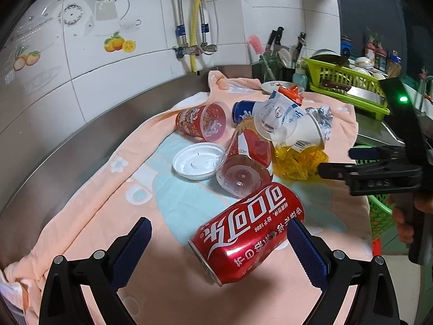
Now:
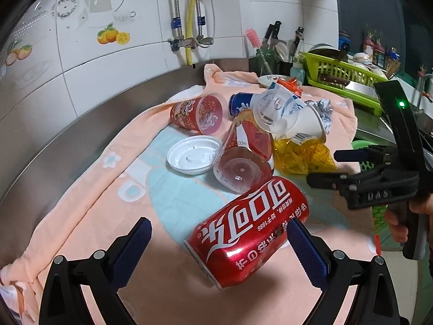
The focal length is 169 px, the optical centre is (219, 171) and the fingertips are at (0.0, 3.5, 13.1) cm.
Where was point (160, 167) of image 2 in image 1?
[166, 173]
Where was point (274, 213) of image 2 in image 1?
[270, 216]
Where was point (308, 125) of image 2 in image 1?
[307, 133]
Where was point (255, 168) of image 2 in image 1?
[255, 175]
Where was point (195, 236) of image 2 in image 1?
[198, 236]
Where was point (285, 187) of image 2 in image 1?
[281, 192]
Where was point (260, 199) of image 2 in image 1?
[258, 204]
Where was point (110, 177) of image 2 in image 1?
[118, 181]
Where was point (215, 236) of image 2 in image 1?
[216, 236]
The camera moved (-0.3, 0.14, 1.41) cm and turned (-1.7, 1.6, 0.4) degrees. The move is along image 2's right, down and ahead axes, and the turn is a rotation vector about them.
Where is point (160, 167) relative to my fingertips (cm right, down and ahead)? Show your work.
In image 1: (166, 173)
Lens distortion: small
With the camera's turn undone = (166, 173) rotated by (1.7, -1.6, -0.4) degrees = (161, 168)
Parallax in x = 161 - 160 = 1 px, too small to triangulate
Estimated depth: about 28.0 cm
Right of the camera: about -10.1 cm
Down from the camera: about -0.6 cm
From the fingertips = (right, down, depth) - fingertips = (-10.1, -0.6, 28.0) - (0.0, 3.5, 13.1) = (-10.1, -4.1, 14.9) cm
Between the fingers? no
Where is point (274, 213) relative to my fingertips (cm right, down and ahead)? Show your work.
In image 1: (270, 216)
Lens distortion: small
With the camera's turn undone = (270, 216) rotated by (1.7, -1.6, -0.4) degrees = (265, 210)
Parallax in x = 265 - 274 = -9 px, too small to triangulate
Estimated depth: about 12.7 cm
Right of the camera: about 4.4 cm
Down from the camera: about 3.3 cm
From the fingertips = (right, down, depth) - fingertips = (4.4, 3.3, 12.7) - (0.0, 3.5, 13.1) = (4.4, -0.2, -0.4) cm
Between the fingers? maybe
